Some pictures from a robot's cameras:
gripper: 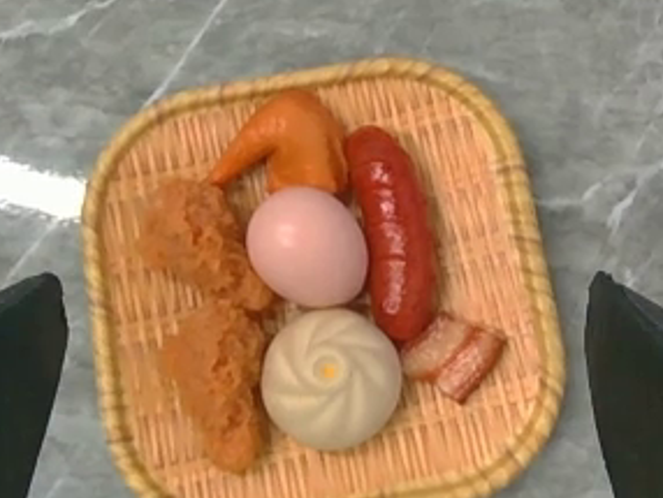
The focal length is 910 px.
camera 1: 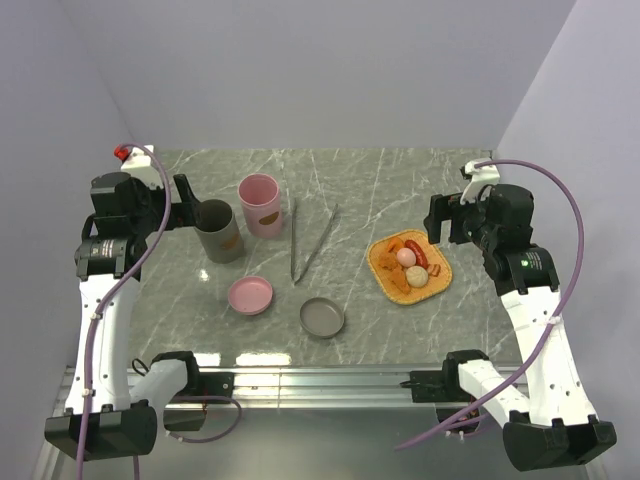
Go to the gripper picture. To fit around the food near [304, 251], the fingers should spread 2.0 in.
